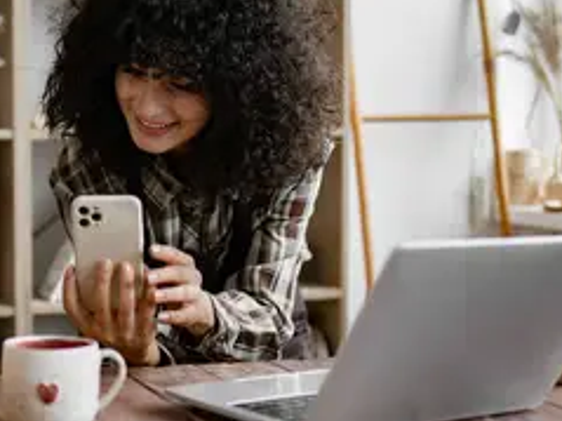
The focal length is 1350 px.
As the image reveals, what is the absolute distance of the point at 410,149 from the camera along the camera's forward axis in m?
3.91

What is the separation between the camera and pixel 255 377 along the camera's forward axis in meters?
1.63

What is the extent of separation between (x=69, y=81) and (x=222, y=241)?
0.41m

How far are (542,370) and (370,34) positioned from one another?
246cm

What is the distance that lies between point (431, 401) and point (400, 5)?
2.61 m

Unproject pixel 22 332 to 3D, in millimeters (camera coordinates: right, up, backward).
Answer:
(-618, -292, -3197)

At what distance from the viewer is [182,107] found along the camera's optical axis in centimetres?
223

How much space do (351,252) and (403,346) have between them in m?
2.54

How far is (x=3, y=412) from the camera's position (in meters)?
1.43

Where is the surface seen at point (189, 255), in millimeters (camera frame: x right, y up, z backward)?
(-152, -74, -2222)

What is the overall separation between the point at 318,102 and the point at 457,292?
1194mm

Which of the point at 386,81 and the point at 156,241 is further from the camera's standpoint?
the point at 386,81

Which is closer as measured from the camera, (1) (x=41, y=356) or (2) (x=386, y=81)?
(1) (x=41, y=356)

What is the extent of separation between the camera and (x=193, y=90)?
223 centimetres

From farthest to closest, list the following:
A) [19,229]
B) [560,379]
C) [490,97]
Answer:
[490,97] → [19,229] → [560,379]

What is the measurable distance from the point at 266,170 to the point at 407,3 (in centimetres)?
173

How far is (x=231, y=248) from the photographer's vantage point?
2348 millimetres

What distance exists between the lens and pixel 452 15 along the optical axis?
3.92m

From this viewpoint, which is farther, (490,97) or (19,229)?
(490,97)

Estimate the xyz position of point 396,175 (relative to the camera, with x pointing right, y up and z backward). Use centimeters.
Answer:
(33, 10, -390)

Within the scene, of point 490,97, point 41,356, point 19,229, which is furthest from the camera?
point 490,97

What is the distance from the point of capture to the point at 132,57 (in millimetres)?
2204

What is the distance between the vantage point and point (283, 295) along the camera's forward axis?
224 centimetres
